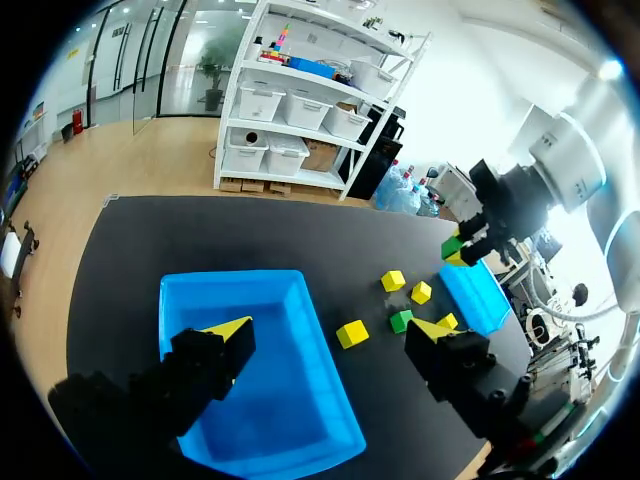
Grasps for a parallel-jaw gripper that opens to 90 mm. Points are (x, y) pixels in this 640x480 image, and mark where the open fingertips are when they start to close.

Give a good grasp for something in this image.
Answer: [[404, 291], [430, 305]]

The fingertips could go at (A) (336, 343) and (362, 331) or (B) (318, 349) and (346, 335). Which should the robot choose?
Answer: A

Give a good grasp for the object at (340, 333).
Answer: [[342, 359], [354, 315]]

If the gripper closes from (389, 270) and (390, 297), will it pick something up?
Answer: Yes

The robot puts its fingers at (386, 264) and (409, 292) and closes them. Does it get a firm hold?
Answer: No

